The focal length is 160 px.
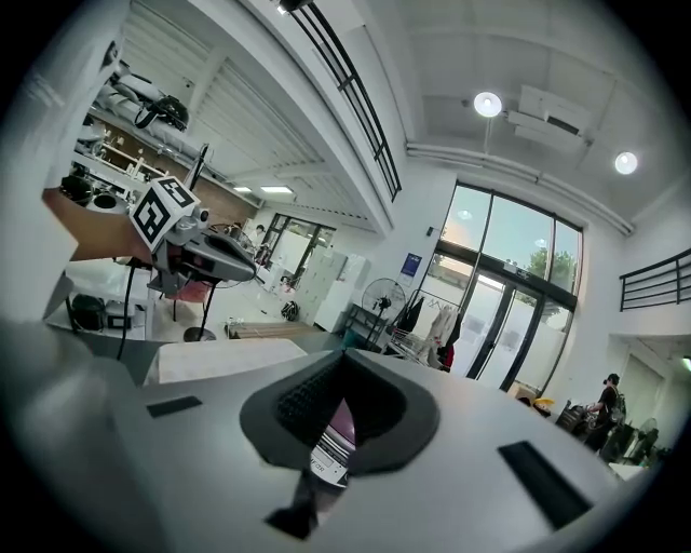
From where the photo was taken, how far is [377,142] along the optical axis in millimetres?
2365

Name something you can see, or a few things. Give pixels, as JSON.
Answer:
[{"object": "cooker", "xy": [337, 427]}]

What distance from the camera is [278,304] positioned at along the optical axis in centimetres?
403.4

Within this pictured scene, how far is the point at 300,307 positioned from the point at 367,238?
225.9cm

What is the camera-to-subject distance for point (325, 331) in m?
3.320

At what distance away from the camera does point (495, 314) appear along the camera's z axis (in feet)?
8.142

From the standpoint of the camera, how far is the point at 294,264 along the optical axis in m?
4.987

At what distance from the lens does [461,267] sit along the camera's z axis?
294.3 centimetres

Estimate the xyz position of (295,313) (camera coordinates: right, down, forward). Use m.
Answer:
(-1.163, 0.945, 3.577)

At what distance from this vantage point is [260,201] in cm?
562.0

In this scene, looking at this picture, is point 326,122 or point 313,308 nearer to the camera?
point 326,122

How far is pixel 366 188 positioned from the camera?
7.691 ft

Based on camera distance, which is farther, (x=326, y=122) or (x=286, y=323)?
(x=286, y=323)

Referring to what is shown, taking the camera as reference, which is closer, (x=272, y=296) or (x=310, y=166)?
(x=310, y=166)

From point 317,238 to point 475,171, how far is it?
14.869 ft

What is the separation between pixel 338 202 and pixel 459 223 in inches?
109.35

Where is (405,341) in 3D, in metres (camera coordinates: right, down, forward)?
(1.102, 1.297, 2.817)

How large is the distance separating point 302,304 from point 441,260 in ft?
10.486
